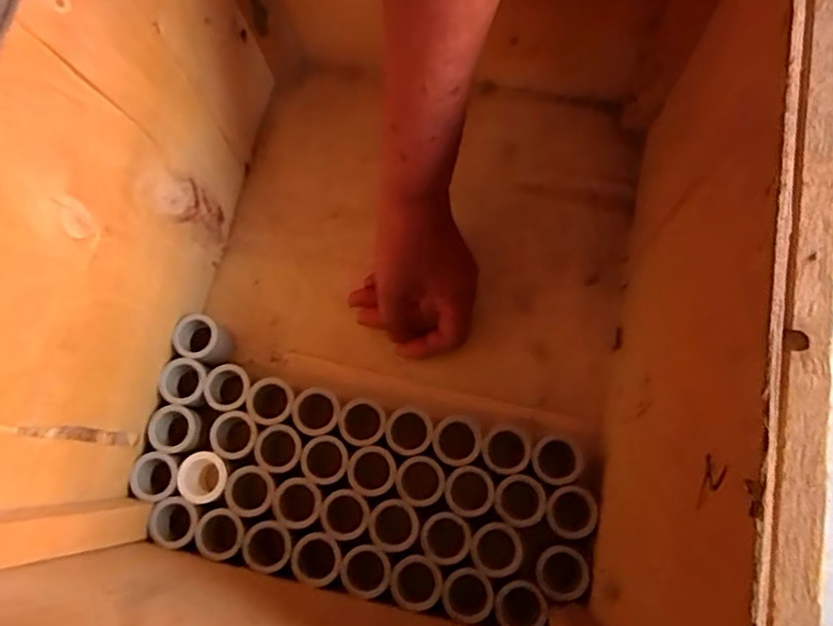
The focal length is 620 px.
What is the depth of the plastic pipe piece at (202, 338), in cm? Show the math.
Edges: (171, 341), (233, 341)
Real size ~ 4.5 cm
Size in the image = 233 - 171 = 62 px
Depth = focal length * real size / size in the image = 620 * 4.5 / 62 = 45.0 cm
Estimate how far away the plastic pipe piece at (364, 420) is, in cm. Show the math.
Edges: (361, 398), (361, 447)
Real size ~ 3.3 cm
Size in the image = 447 - 398 = 49 px
Depth = focal length * real size / size in the image = 620 * 3.3 / 49 = 41.8 cm
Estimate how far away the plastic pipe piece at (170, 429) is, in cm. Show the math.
Edges: (146, 429), (201, 429)
Real size ~ 3.8 cm
Size in the image = 201 - 146 = 55 px
Depth = focal length * real size / size in the image = 620 * 3.8 / 55 = 42.8 cm
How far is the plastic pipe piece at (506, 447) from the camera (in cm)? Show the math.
Edges: (481, 450), (531, 450)
Real size ~ 3.3 cm
Size in the image = 531 - 481 = 50 px
Depth = focal length * real size / size in the image = 620 * 3.3 / 50 = 40.9 cm
